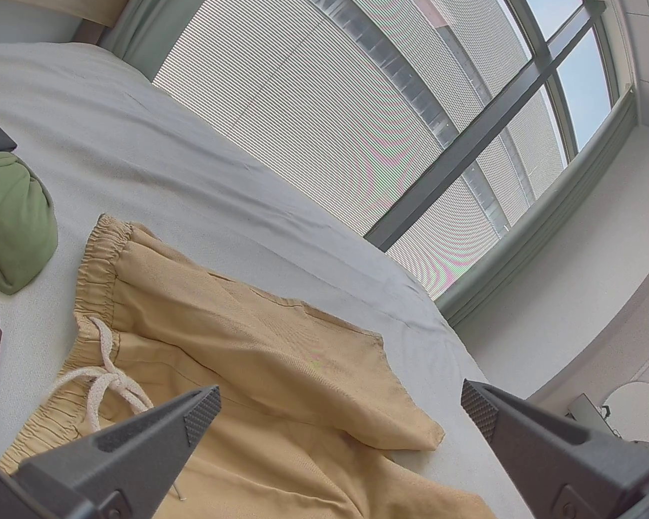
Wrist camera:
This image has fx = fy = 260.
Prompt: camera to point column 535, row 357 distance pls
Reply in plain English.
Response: The distance from the camera to point column 535, row 357 is 140.1 cm.

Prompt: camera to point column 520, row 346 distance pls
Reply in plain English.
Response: The distance from the camera to point column 520, row 346 is 151.0 cm.

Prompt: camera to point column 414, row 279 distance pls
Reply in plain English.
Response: The distance from the camera to point column 414, row 279 is 148.0 cm.

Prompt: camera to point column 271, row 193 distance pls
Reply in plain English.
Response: The distance from the camera to point column 271, row 193 is 75.2 cm.

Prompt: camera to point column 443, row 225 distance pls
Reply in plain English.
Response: The distance from the camera to point column 443, row 225 is 149.9 cm.

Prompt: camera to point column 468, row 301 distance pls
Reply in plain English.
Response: The distance from the camera to point column 468, row 301 is 174.0 cm.

